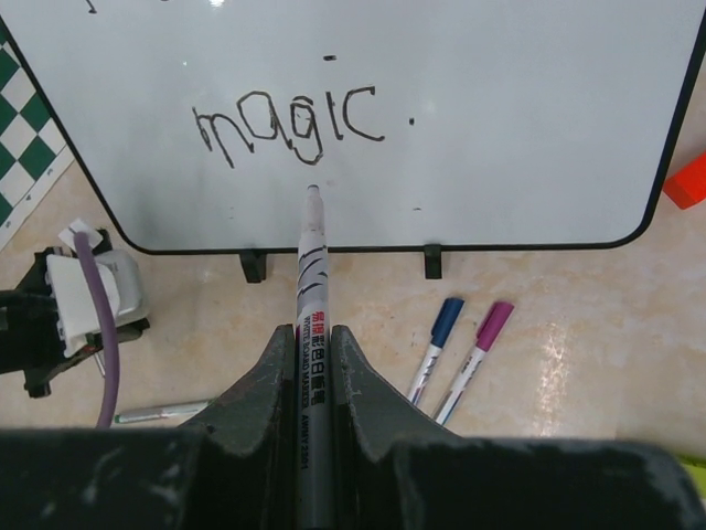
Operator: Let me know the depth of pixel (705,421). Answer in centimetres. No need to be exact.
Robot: 35 centimetres.
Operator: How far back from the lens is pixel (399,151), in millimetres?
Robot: 322 millimetres.
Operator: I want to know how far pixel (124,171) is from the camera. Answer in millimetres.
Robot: 369 millimetres.
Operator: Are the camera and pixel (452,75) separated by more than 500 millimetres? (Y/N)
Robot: N.
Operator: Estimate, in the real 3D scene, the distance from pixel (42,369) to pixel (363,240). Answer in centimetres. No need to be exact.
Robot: 24 centimetres.
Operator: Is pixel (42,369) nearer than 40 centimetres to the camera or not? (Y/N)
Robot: Y.
